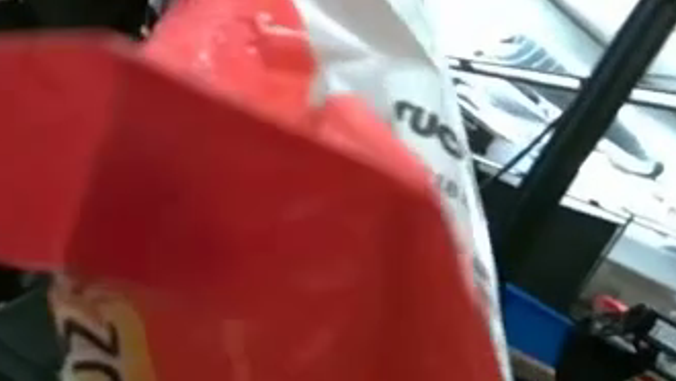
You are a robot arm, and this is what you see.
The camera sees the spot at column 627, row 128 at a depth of 438 centimetres.
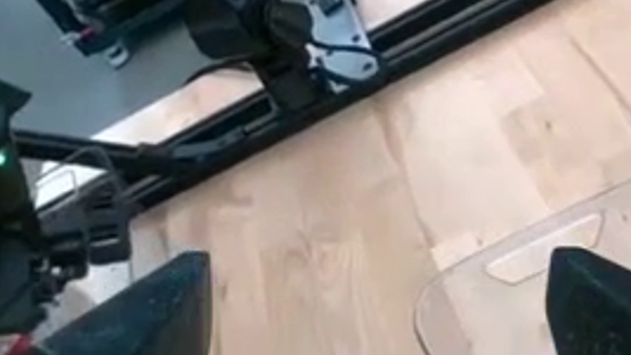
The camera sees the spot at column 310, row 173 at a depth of 72 centimetres.
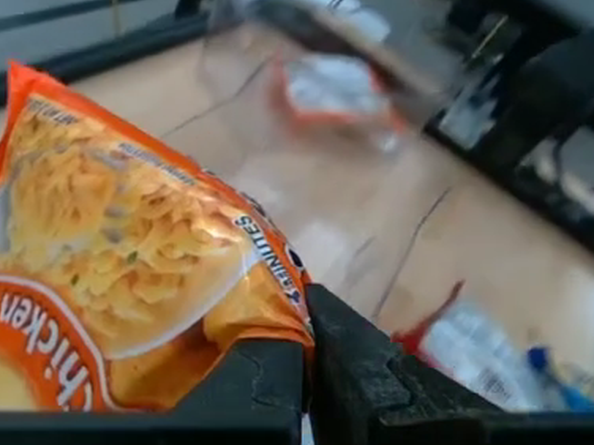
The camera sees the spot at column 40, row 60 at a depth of 41 centimetres.
